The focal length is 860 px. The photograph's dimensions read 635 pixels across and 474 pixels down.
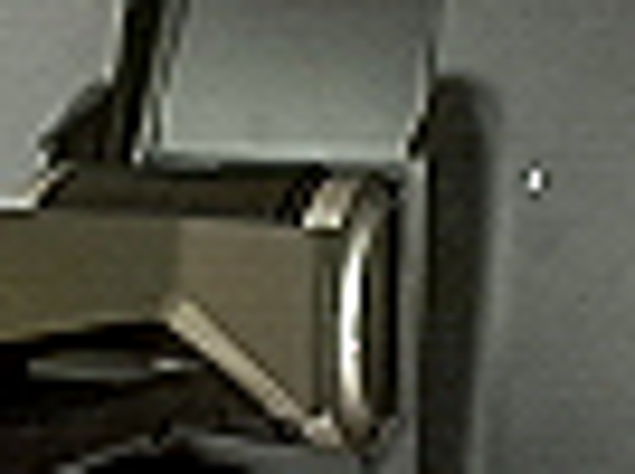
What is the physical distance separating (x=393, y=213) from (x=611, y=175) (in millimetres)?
105

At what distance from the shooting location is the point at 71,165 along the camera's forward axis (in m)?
0.405

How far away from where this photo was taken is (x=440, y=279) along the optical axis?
16.04 inches

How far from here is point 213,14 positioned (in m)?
0.516

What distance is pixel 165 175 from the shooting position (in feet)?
1.286

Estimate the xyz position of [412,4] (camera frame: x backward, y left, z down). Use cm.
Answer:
(-46.8, -5.3, -13.0)

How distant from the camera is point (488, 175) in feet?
1.340

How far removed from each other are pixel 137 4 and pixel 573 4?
0.254 meters

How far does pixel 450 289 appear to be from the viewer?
0.406 meters

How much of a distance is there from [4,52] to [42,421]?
0.357 meters

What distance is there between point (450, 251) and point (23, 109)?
272 mm

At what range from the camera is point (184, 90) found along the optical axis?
20.16 inches

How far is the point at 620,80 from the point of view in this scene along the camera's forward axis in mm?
394

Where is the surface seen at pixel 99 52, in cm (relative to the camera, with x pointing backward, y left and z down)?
(-50.3, 12.4, -10.7)

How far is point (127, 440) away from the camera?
0.262 meters

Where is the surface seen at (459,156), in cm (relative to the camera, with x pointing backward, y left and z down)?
(-41.4, -7.0, -4.0)

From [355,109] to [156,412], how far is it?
0.240m
